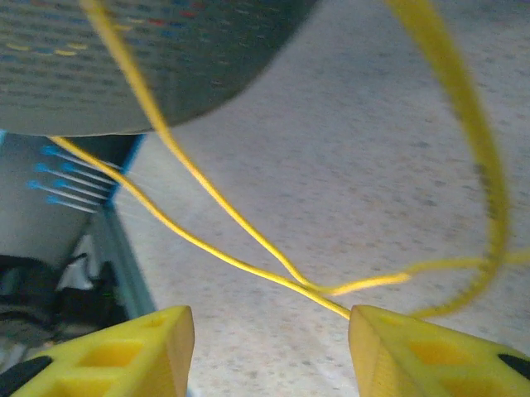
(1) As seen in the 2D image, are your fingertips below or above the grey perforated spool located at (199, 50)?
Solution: below
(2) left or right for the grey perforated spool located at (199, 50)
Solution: left
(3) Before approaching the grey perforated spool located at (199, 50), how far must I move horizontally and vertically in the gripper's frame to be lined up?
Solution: left: 2.2 centimetres; up: 7.0 centimetres
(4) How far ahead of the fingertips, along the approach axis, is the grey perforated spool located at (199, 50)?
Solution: about 4.4 centimetres
